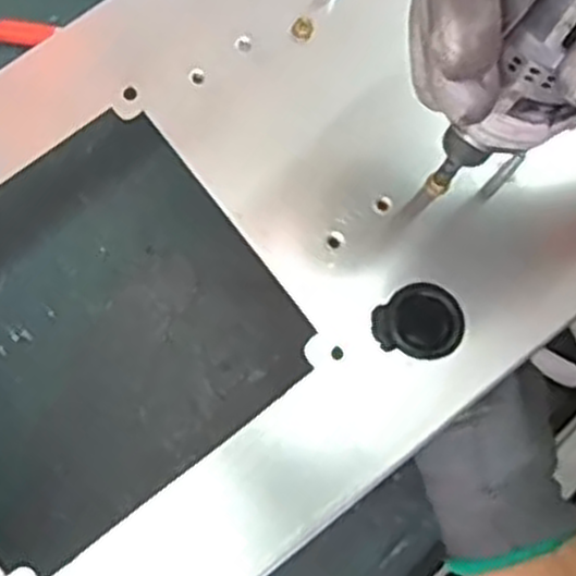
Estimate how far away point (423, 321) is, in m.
0.34
